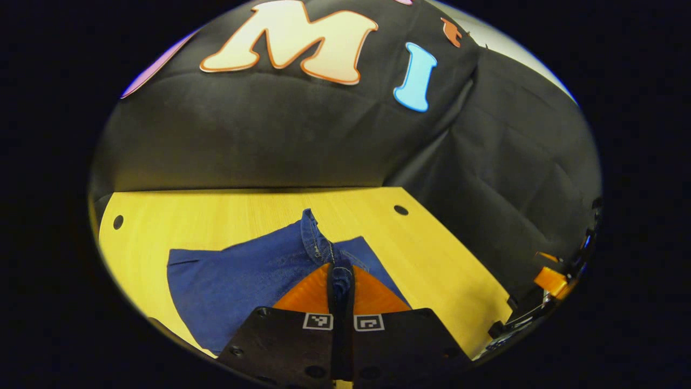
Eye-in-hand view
Tell me which of the point at [462, 100] and the jeans located at [243, 275] is more distant from the lens. Tell me briefly.
Answer: Looks like the point at [462, 100].
What distance is the point at [316, 117] from the camera at? Tell me briefly.
Answer: 33.6 cm.
Which one is closer to the lens, the point at [227, 303] or the point at [365, 85], in this image? Tell me briefly.
Answer: Looks like the point at [227, 303].
For this image, is the camera closer to the point at [273, 280] or not, when compared with the point at [418, 102]? Reply YES or NO.
Answer: YES
How far is the jeans located at [243, 275] to the point at [418, 102]? Tell me briefly.
Answer: The distance is about 62.1 cm.
I'd like the distance from the camera to the point at [274, 106]. Tell me briefly.
Answer: Somewhere near 27.5 cm.
